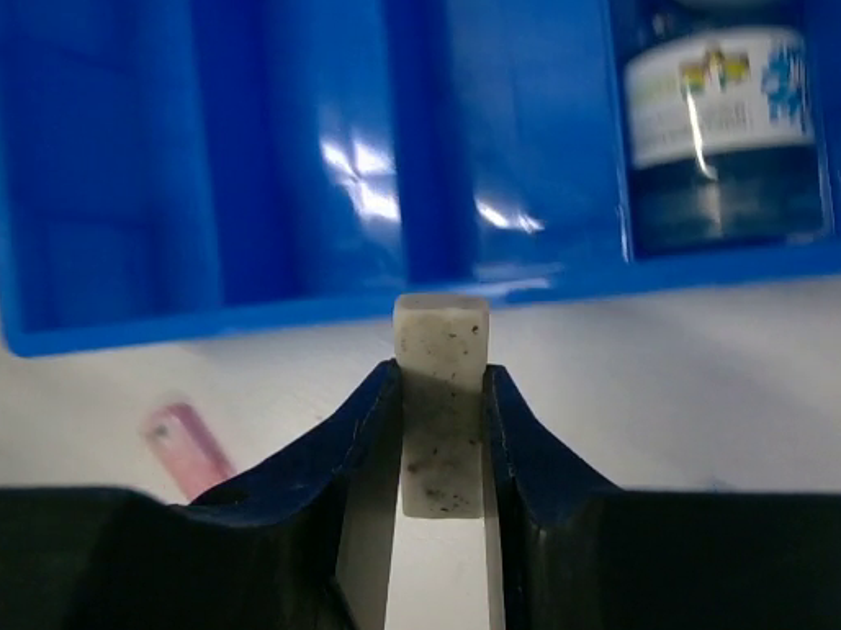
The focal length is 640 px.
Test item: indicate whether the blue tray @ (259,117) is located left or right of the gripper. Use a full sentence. The lateral correction needed for the blue tray @ (259,117) is to the left.
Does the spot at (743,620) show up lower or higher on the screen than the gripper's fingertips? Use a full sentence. In the image, the spot at (743,620) appears lower than the gripper's fingertips.
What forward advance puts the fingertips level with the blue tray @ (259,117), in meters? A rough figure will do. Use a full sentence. The forward offset of the blue tray @ (259,117) from the gripper's fingertips along the gripper's pointing direction is 0.18 m.
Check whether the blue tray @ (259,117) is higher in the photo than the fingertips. Yes.
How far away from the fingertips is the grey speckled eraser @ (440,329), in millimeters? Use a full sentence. Measured from the fingertips, the grey speckled eraser @ (440,329) is 19 mm away.
